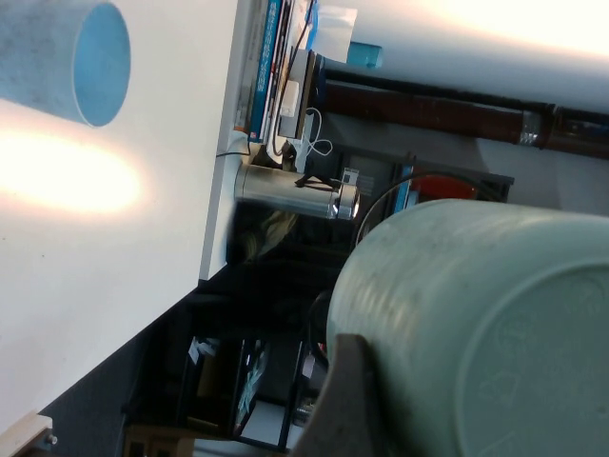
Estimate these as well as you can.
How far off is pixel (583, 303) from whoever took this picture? 9.1 cm.
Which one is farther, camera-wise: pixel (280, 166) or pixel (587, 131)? Pixel (587, 131).
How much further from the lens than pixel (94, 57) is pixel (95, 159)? 17.4 cm.
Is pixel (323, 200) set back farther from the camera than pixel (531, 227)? Yep.
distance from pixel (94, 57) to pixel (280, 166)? 74.2 cm.
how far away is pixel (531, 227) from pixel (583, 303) 1.5 cm.
